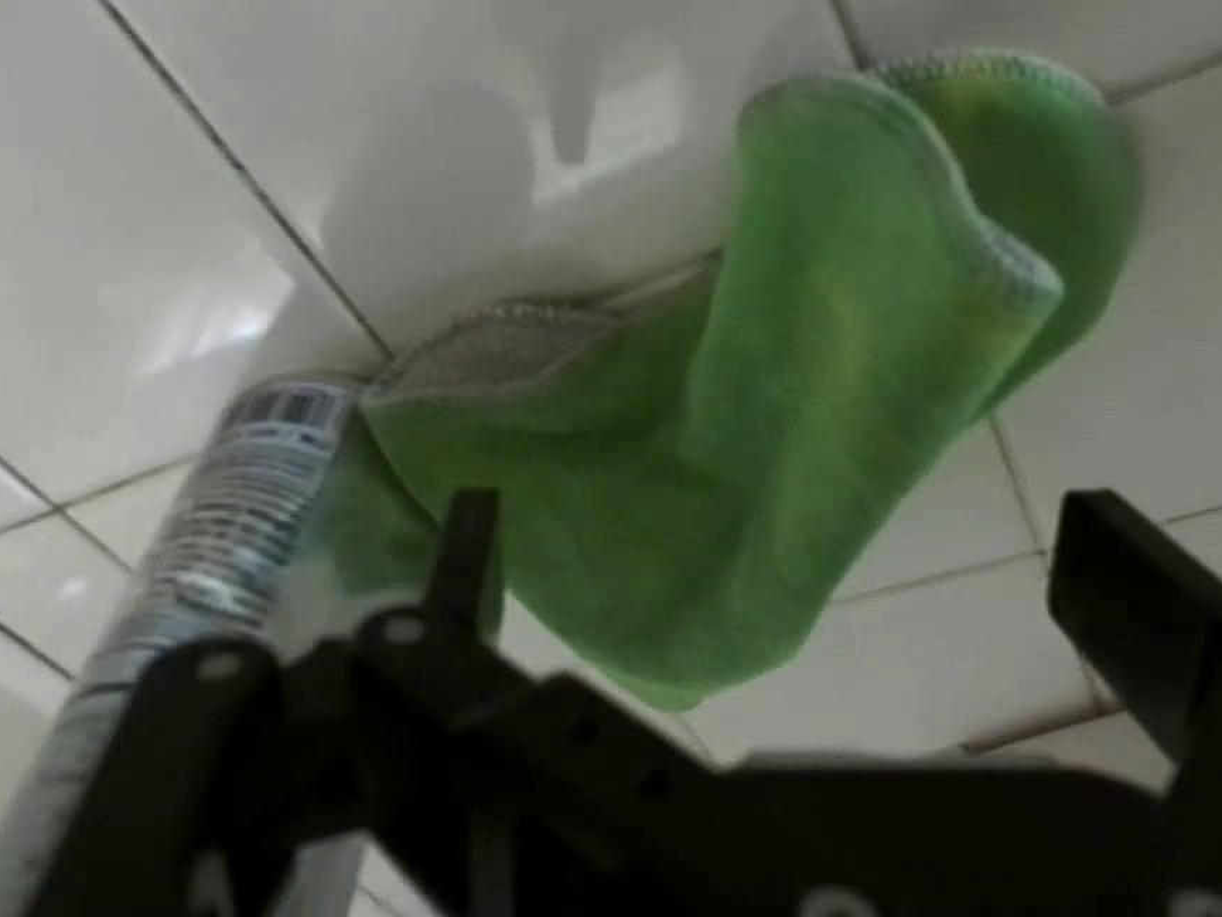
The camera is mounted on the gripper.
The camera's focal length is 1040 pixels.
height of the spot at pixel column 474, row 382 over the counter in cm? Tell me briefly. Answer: The spot at pixel column 474, row 382 is 1.6cm above the counter.
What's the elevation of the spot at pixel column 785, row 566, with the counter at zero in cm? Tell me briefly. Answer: Measured up from the counter, the spot at pixel column 785, row 566 is at 5.7cm.
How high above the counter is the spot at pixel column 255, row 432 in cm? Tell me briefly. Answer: Measured up from the counter, the spot at pixel column 255, row 432 is at 1.7cm.
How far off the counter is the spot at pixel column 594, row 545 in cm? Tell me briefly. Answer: The spot at pixel column 594, row 545 is 4.3cm above the counter.
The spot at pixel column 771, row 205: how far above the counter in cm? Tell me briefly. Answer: Relative to the counter, the height of the spot at pixel column 771, row 205 is 3.0cm.
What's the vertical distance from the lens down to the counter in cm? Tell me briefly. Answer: The camera is 17.5cm above the counter.
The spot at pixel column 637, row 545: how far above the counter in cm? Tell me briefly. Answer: Measured up from the counter, the spot at pixel column 637, row 545 is at 4.5cm.
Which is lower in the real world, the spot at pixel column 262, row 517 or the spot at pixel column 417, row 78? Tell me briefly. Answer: The one that's lower is the spot at pixel column 417, row 78.
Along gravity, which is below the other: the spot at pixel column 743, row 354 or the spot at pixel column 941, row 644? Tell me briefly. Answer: The one that's lower is the spot at pixel column 941, row 644.
